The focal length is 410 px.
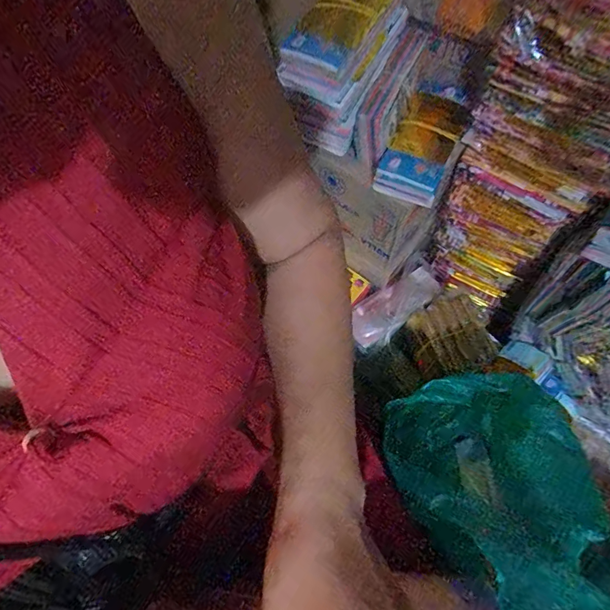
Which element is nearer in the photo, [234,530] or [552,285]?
[234,530]

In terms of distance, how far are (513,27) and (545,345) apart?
0.404m

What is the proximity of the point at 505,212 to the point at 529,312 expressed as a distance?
16.3cm

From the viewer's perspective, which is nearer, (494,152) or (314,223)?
(314,223)

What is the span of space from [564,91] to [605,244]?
0.157 meters

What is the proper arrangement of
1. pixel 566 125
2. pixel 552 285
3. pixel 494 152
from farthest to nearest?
1. pixel 552 285
2. pixel 494 152
3. pixel 566 125

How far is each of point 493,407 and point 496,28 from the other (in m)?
0.364

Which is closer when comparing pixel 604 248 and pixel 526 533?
pixel 526 533

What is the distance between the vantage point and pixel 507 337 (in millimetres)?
641

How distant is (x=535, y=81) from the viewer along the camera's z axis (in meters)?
0.383

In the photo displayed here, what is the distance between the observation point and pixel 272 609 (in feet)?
0.643

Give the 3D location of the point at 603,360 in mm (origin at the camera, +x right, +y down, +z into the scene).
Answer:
(375, 70, 520)

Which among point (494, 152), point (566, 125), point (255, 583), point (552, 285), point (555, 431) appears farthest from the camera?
point (552, 285)

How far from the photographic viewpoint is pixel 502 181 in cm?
46.8

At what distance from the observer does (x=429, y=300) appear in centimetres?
56.8

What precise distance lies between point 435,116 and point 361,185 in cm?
11.8

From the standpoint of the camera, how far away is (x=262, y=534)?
0.304 m

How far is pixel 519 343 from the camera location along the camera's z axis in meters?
0.627

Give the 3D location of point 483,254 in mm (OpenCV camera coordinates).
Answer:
(257, -73, 595)

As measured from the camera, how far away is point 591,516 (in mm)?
307

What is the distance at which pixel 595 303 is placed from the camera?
1.570 feet

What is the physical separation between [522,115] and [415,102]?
11.4 cm

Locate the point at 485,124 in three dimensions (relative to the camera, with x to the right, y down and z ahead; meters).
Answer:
(0.197, -0.197, 0.451)
